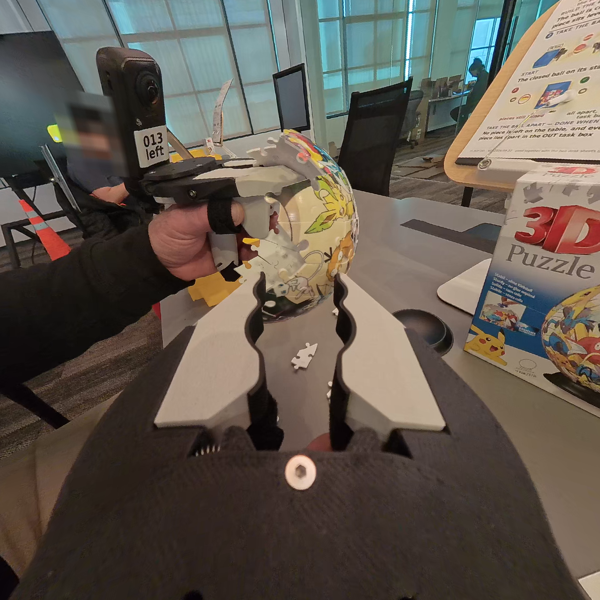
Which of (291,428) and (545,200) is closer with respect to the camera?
(545,200)

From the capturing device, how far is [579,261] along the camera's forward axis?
0.606 ft

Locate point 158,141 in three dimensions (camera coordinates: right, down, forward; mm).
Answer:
(-132, -148, 235)

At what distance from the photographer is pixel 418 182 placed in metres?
3.22

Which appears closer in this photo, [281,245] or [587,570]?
[281,245]

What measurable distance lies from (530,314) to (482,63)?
7217 mm

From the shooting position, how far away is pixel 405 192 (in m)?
3.02

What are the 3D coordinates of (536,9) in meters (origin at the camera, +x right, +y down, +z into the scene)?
(3.334, -4.087, 3.546)

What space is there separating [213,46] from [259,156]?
537.8cm

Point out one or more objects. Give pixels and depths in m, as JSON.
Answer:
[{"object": "puzzle box", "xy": [552, 276], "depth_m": 0.201}, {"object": "grey table", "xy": [406, 259], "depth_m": 0.489}, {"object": "black round stand", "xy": [422, 324], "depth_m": 0.328}, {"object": "partly built puzzle ball", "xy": [321, 233], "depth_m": 0.129}]

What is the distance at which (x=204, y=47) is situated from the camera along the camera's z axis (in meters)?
3.79

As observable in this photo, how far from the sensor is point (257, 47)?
160.10 inches

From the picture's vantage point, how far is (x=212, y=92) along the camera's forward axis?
13.346ft

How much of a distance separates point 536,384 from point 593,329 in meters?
0.08

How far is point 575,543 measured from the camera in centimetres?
16.7

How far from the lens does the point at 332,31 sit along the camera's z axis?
14.261 ft

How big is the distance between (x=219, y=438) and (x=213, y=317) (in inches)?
1.78

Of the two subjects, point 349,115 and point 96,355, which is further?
point 96,355
